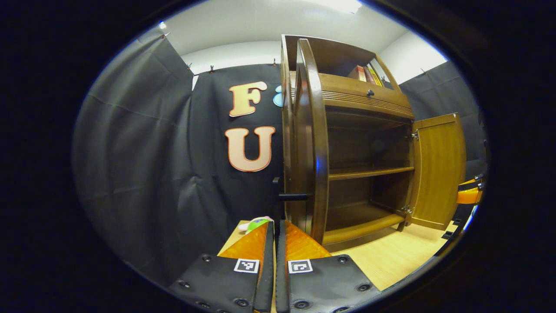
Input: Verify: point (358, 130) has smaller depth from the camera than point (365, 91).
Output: no
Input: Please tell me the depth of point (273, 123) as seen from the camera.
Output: 85.6 centimetres
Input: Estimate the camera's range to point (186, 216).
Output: 62.0 centimetres
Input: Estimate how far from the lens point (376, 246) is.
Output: 35.9 centimetres
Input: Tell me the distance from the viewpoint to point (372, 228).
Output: 42.1 centimetres
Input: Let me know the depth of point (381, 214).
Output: 52.1 centimetres
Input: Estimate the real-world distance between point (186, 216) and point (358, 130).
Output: 118.5 centimetres
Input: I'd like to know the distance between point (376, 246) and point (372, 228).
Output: 10.3 centimetres
